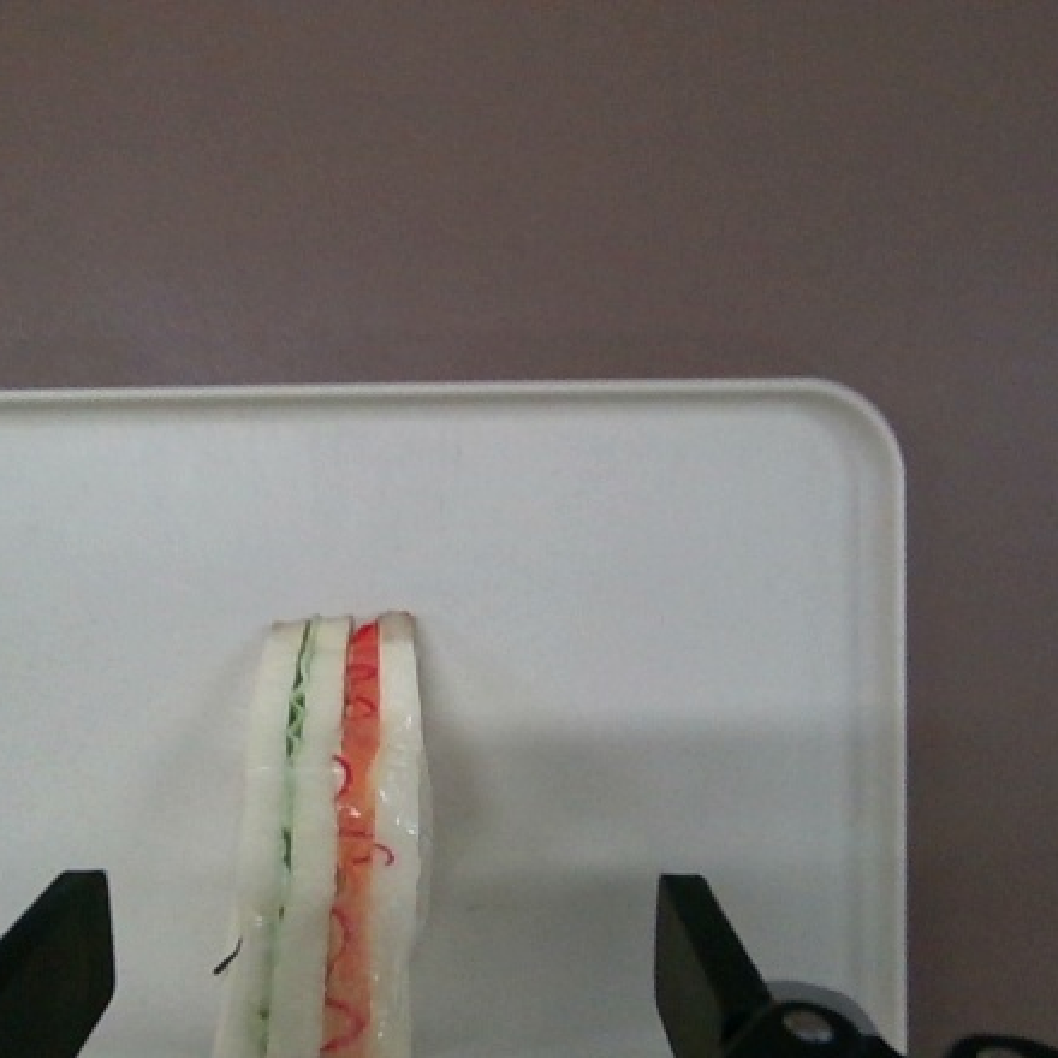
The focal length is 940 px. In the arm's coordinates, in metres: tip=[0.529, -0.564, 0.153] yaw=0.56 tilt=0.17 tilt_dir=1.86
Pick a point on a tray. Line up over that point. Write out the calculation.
Tray: at (648, 602)
Where the gripper would land: (400, 773)
Gap right in the picture ≈ 0.082 m
Gap up in the picture ≈ 0.048 m
Picture right, in the arm's axes = (cos(yaw), sin(yaw)) = (cos(0.56), sin(0.56)) = (0.847, 0.531)
Picture up, in the arm's axes = (-sin(yaw), cos(yaw)) = (-0.531, 0.847)
Move = gap right × picture right + gap up × picture up = 0.082 × (0.847, 0.531) + 0.048 × (-0.531, 0.847) = (0.044, 0.084) m
Goal = tip + move = (0.529, -0.564) + (0.044, 0.084) = (0.573, -0.480) m
Length of the move = √(0.044² + 0.084²) = 0.095 m
Lined up before moving (within 0.02 m)? 0.095 ≥ 0.02, so no
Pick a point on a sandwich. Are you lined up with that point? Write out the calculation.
Sandwich: at (335, 864)
Where the gripper would land: (400, 773)
Gap right in the picture ≈ -0.017 m
Gap up in the picture ≈ -0.020 m
Picture right, in the arm's axes = (cos(yaw), sin(yaw)) = (cos(0.56), sin(0.56)) = (0.847, 0.531)
Picture up, in the arm's axes = (-sin(yaw), cos(yaw)) = (-0.531, 0.847)
Move = gap right × picture right + gap up × picture up = -0.017 × (0.847, 0.531) + (-0.020) × (-0.531, 0.847) = (-0.004, -0.026) m
Goal = tip + move = (0.529, -0.564) + (-0.004, -0.026) = (0.525, -0.590) m
Length of the move = √((-0.004)² + (-0.026)²) = 0.026 m
Lined up (within 0.02 m)? 0.026 ≥ 0.02, so no
